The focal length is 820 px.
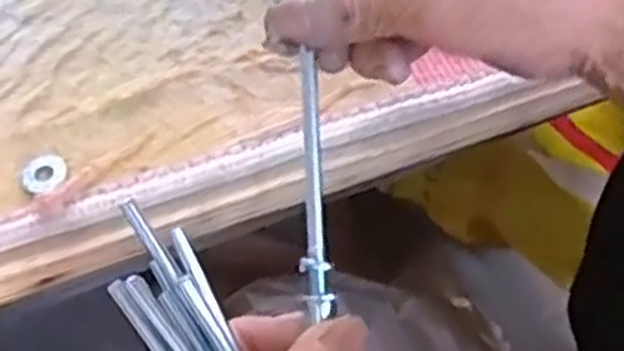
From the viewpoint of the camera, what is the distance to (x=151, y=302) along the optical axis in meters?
0.291

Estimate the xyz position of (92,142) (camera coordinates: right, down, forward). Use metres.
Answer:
(-0.094, -0.014, 0.354)

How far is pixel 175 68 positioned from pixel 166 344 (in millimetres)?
141

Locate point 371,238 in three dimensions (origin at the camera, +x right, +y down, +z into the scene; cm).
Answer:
(5.5, 6.0, 77.3)

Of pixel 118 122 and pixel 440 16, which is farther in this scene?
pixel 118 122

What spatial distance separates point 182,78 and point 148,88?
16 millimetres

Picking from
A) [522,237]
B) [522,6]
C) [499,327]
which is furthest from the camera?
[499,327]

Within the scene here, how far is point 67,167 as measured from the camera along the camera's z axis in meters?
0.347

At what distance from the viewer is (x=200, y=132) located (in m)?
0.358

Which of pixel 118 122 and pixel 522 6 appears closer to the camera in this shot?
pixel 522 6

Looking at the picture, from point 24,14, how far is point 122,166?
107mm

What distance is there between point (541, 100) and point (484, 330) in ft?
1.478

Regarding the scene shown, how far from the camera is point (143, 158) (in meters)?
0.351

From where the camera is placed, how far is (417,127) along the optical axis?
1.215 feet

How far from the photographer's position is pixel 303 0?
29.8 centimetres

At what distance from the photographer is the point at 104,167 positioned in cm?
34.8

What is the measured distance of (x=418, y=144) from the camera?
0.373 meters

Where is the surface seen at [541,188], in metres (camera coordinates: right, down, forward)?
(0.195, 0.011, 0.700)

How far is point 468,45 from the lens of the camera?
290 mm

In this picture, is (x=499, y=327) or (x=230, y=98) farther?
(x=499, y=327)

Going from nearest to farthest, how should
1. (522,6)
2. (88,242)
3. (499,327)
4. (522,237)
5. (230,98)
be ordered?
(522,6)
(88,242)
(230,98)
(522,237)
(499,327)

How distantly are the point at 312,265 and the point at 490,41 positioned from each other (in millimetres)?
102

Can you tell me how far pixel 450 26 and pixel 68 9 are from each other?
203 millimetres
